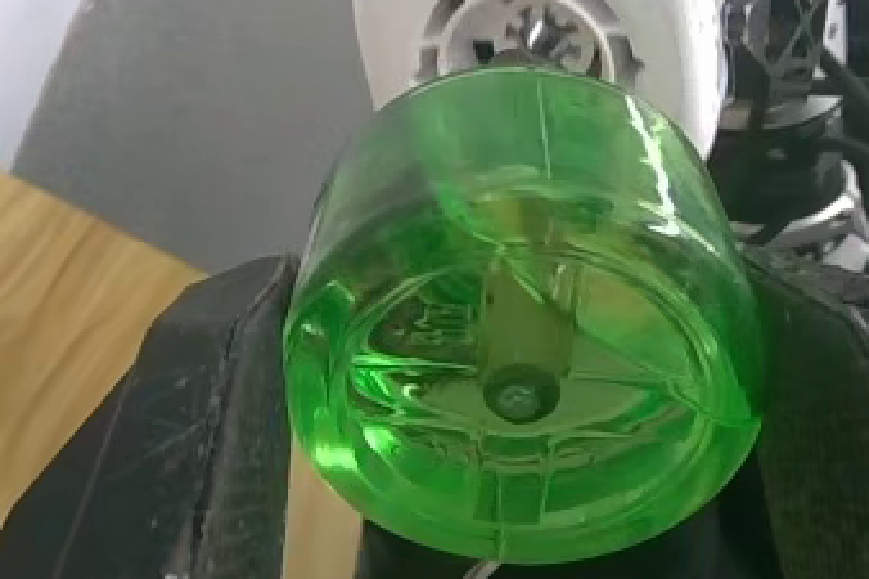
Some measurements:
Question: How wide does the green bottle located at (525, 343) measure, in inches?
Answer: Something like 1.6 inches.

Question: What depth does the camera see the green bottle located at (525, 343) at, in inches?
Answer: Looks like 3.6 inches.

